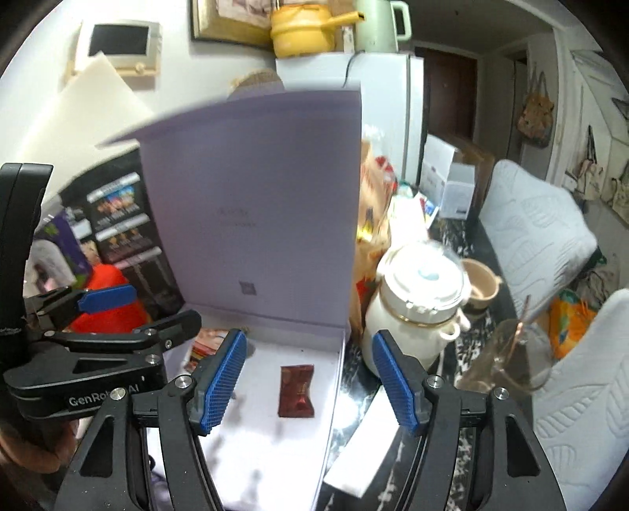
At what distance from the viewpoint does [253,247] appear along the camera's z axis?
0.226m

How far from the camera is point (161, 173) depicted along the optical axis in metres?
0.197

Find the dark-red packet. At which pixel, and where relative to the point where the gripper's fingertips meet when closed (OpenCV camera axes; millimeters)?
(297, 391), offset (-15, 107, 126)

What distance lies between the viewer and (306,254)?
0.718 ft

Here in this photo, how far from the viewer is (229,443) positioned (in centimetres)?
21.0

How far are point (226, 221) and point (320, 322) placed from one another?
15.0cm

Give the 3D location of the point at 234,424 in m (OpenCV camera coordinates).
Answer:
(-0.086, 0.180, 0.227)

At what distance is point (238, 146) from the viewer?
17.0 cm

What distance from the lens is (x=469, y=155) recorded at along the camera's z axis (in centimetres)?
67.7

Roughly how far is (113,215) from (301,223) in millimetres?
247

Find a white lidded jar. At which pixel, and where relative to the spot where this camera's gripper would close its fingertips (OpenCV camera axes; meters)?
(417, 311), offset (0.086, -0.002, 0.051)

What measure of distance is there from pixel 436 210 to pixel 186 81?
0.738 metres

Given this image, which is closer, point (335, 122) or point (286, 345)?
point (335, 122)

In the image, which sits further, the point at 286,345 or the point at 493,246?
the point at 493,246

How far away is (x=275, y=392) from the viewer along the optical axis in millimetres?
261

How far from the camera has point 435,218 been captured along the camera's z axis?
1.835ft

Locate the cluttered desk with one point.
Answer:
(464,393)

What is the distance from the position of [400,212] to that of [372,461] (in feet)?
1.453

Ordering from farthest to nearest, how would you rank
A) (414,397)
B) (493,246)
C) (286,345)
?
(493,246), (286,345), (414,397)

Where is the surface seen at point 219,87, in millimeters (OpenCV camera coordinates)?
(-269, -540, 539)
